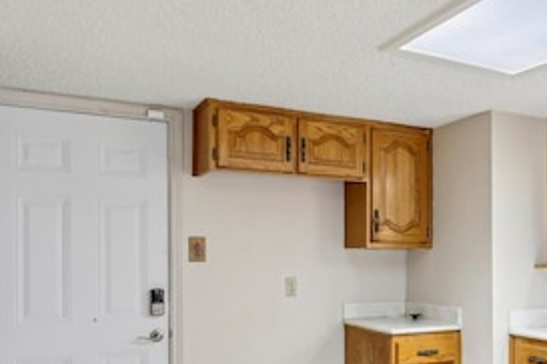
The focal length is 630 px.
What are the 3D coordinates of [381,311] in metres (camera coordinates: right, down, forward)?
(0.71, 0.85, 4.00)

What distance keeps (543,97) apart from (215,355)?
90.4 inches

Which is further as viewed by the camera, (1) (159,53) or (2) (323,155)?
(2) (323,155)

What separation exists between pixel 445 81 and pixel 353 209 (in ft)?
4.13

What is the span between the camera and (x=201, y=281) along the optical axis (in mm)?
3672

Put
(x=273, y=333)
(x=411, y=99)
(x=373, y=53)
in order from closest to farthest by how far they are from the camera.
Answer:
(x=373, y=53)
(x=411, y=99)
(x=273, y=333)

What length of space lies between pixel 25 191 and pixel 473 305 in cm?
239

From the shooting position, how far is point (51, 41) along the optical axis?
8.73 ft

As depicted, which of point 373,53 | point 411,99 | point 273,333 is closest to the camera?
point 373,53

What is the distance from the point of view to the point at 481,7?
1974 mm

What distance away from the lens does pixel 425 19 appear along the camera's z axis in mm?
2103

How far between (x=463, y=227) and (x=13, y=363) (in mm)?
2428

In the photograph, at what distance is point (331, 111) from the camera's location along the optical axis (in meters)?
3.52

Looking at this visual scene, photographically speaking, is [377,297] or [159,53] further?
[377,297]

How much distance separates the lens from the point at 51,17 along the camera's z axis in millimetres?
2396

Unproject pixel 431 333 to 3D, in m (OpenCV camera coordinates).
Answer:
(0.90, 0.86, 3.40)

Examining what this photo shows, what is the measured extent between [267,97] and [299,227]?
0.93 m

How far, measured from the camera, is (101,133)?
3.58 meters

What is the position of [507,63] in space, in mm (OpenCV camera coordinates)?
(970, -499, 2507)

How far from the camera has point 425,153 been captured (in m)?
3.86

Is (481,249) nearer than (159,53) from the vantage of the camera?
No

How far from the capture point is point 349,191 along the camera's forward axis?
3.92 m

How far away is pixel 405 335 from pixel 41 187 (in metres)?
2.01
